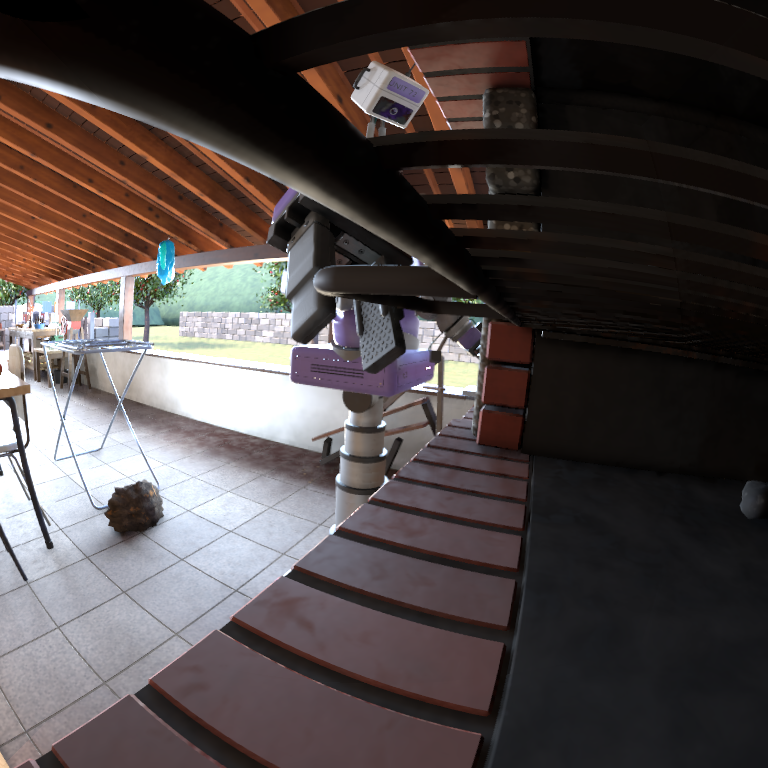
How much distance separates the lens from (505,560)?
0.786ft

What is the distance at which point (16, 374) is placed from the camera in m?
1.253

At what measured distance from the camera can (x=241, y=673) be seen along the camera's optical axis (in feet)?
0.425

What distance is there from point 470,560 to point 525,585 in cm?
4.4

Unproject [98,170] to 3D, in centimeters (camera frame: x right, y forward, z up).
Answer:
(-225.0, 207.7, 168.3)

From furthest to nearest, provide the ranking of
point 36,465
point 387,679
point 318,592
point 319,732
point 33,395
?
point 33,395, point 36,465, point 318,592, point 387,679, point 319,732

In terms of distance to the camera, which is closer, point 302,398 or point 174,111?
point 174,111

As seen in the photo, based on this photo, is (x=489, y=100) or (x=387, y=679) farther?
(x=489, y=100)

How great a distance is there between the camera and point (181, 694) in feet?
0.356

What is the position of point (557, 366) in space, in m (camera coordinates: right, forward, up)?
(0.219, 0.448, 0.022)

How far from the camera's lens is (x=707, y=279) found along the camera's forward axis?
0.199ft

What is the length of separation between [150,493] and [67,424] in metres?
2.292

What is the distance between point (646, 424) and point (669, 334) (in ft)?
0.755

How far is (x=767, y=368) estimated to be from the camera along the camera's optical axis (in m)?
0.316

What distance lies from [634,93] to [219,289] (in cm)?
3809.1

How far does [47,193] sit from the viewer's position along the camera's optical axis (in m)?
2.262

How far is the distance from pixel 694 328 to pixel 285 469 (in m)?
2.673

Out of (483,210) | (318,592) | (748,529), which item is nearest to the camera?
(483,210)

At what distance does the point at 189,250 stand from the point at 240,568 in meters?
3.545

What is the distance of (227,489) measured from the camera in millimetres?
2171

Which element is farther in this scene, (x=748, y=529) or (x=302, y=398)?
(x=302, y=398)

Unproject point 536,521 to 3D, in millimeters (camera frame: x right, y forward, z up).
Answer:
(131, 296, -118)

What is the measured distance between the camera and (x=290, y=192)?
0.779 ft
